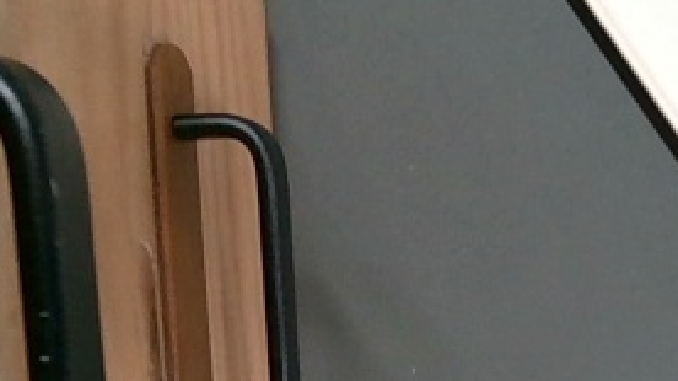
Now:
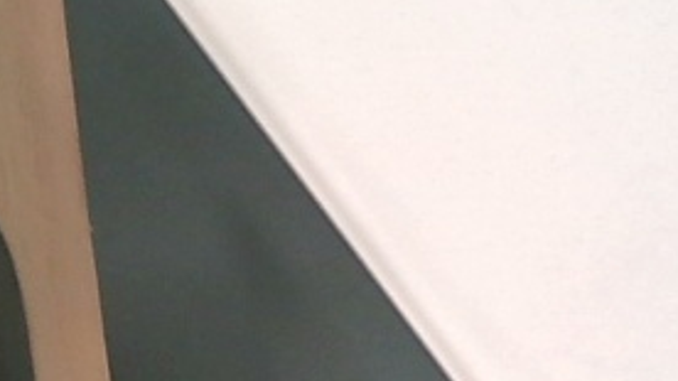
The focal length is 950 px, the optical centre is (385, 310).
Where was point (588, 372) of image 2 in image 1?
out of view
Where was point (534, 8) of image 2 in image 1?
out of view
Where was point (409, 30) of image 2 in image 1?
out of view
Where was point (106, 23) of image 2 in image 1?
out of view
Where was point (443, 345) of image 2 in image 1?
out of view
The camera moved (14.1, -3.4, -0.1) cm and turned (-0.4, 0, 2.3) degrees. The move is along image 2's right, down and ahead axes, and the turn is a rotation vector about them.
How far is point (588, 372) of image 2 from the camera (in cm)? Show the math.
Same point in image 1: out of view, so can't triangulate
Depth ≈ 37.7 cm
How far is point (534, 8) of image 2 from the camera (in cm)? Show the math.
Same point in image 1: out of view, so can't triangulate
Depth ≈ 36.2 cm
